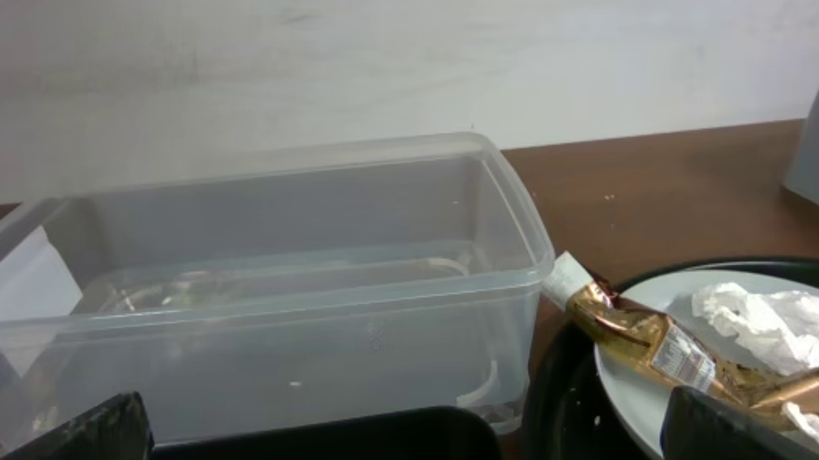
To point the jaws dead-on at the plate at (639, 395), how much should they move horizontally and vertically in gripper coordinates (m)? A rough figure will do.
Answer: right by 0.13 m / down by 0.14 m
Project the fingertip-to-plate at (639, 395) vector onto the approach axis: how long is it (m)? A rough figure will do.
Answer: 0.15 m
